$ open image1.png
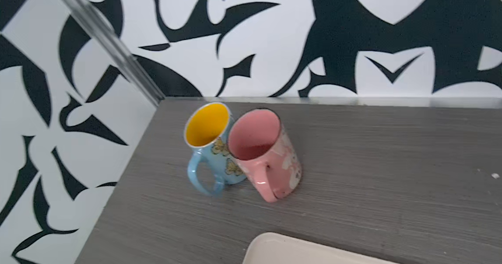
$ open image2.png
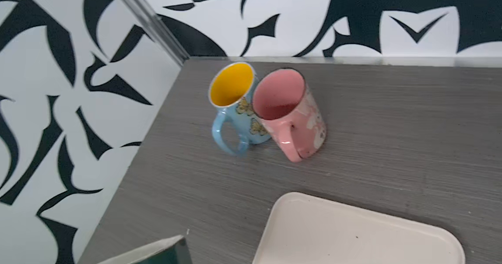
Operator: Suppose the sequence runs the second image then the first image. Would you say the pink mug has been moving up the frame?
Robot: no
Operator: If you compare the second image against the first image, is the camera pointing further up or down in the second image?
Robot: down
